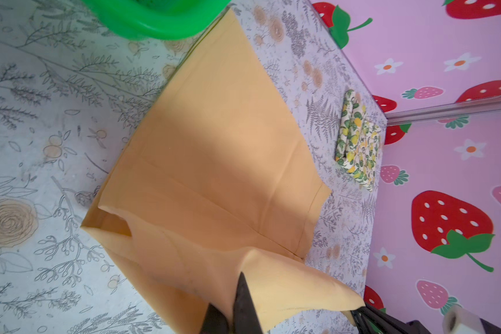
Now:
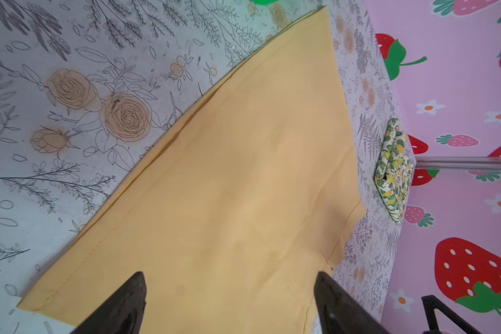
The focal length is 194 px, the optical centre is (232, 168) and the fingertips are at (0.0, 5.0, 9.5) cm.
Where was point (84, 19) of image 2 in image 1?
out of view
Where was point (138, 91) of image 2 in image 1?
[9, 192]
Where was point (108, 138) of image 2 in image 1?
out of view
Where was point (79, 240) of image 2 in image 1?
out of view
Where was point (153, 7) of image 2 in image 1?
out of view
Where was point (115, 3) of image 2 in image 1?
out of view
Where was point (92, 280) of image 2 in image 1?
out of view
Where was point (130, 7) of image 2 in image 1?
out of view
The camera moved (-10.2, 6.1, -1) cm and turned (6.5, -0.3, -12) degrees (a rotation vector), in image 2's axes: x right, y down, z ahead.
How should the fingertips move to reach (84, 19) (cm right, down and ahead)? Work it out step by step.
Same point in image 1: out of view, so can't triangulate
Depth ≈ 14.6 cm
Right of the camera ≈ -11.1 cm
Down from the camera ≈ -10.5 cm
Offset = (right, down, depth) − fingertips = (-11.1, -10.5, 14.6) − (0.0, 5.0, 9.5) = (-11.1, -15.5, 5.1) cm
Between the fingers? no
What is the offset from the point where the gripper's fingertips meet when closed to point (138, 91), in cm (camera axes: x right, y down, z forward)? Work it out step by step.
Same point in image 1: (9, 192)
Lens distortion: small
Without the rotation = (9, 192) rotated by (-6.5, 0.3, 12) degrees = (7, 167)
Disparity in x = 7 − 138 = -131 px
Pixels from centre = 7 − 232 = -225 px
Depth = (focal length × move right − pixels from centre × move ahead) ÷ disparity = (194 × (-10.2) − (-225) × (-1)) ÷ (-131) = (-1978.8 − 225) ÷ (-131) = -2203.8 ÷ (-131) = 16.8 cm
Right of the camera ≈ -8.2 cm
Down from the camera ≈ -6.3 cm
Offset = (right, down, depth) − fingertips = (-8.2, -6.3, 16.8) − (0.0, 5.0, 9.5) = (-8.2, -11.3, 7.3) cm
Between the fingers? no
